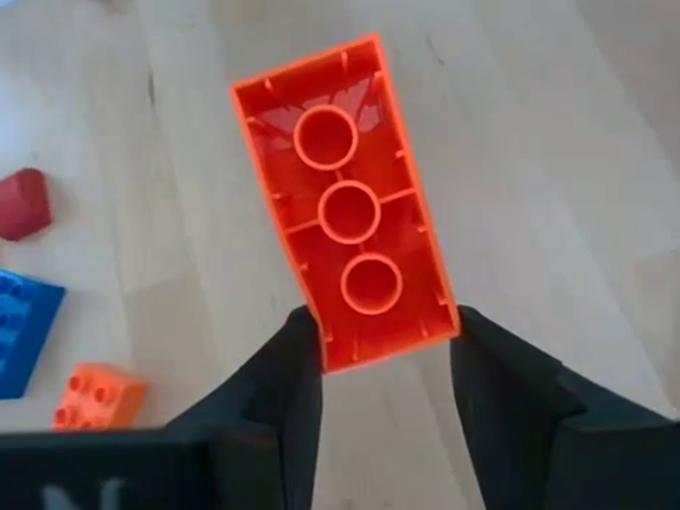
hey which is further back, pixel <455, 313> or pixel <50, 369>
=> It would be pixel <50, 369>.
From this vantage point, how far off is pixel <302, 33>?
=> Roughly 0.263 m from the viewpoint.
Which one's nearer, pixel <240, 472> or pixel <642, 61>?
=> Pixel <240, 472> is closer to the camera.
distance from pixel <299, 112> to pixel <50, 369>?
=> Looks like 0.234 m.
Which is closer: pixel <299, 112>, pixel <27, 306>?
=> Should be pixel <299, 112>.
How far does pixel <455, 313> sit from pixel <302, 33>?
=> I get 0.225 m.
